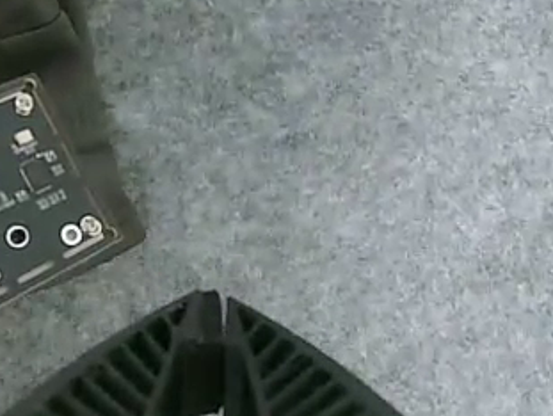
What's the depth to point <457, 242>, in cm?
29.8cm
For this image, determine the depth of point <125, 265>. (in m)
0.275m
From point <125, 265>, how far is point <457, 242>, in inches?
4.8in
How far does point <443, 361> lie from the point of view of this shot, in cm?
29.7cm
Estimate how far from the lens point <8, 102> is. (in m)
0.156m
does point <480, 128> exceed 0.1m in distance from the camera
yes
